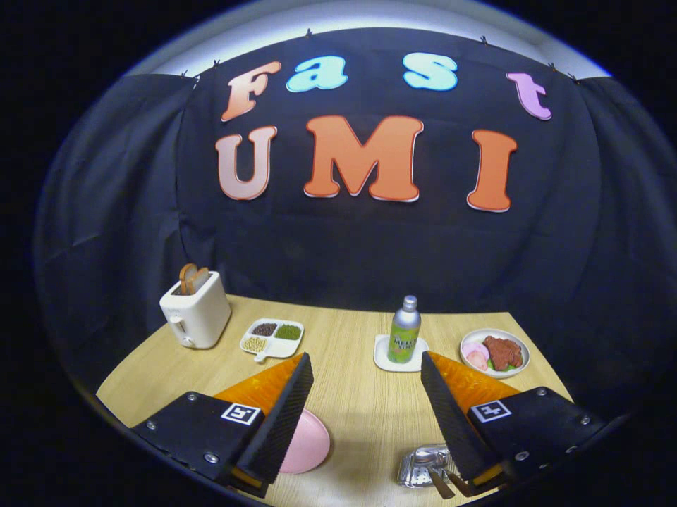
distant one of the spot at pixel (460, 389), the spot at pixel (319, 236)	The spot at pixel (319, 236)
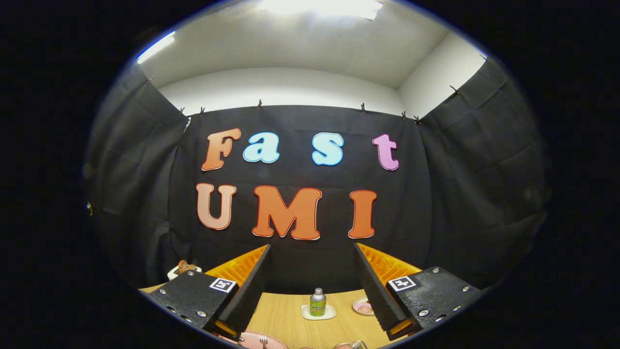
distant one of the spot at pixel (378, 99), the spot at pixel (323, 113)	The spot at pixel (378, 99)
